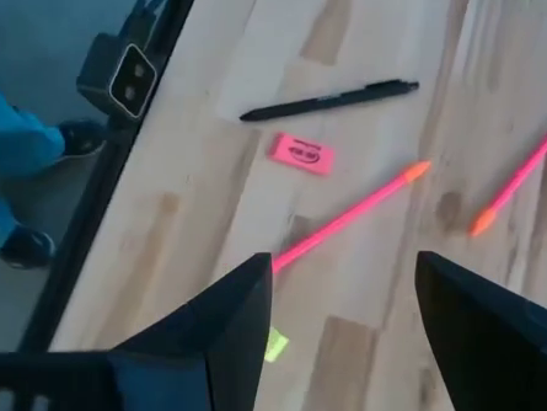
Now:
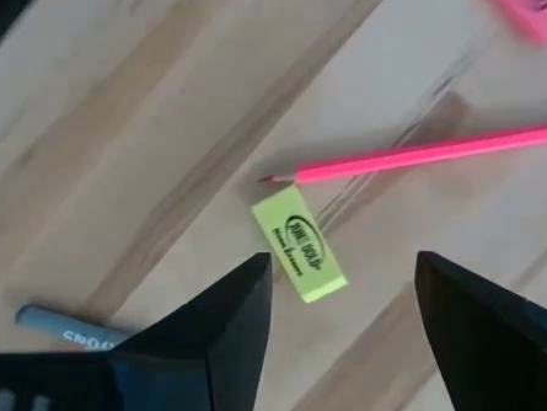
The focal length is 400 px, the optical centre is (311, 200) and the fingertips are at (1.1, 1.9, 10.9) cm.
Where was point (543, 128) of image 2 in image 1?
[351, 209]
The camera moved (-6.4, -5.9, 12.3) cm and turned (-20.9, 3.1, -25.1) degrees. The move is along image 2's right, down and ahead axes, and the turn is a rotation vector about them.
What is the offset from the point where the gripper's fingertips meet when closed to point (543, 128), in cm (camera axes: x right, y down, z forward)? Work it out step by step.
Match in image 1: (351, 209)
Lens distortion: small
Without the rotation = (351, 209) rotated by (20.9, -3.1, 25.1) degrees = (356, 75)
Parallax in x = 356 − 543 = -187 px
Pixels from centre = 356 − 311 = 45 px
Depth = (focal length × move right − pixels from centre × move ahead) / parallax = (400 × (-6.4) − 45 × 12.3) / (-187) = (-2560 − 553.5) / (-187) = -3113.5 / (-187) = 16.6 cm
Right of the camera = (x − centre x) × depth / focal length = (543 − 311) × 16.6 / 400 = 9.6 cm
Down from the camera = (y − centre y) × depth / focal length = (128 − 200) × 16.6 / 400 = -3.0 cm
Offset = (right, down, depth) − fingertips = (9.6, -3.0, 16.6) − (1.1, 1.9, 10.9) = (8.5, -4.9, 5.7) cm
Between the fingers? no
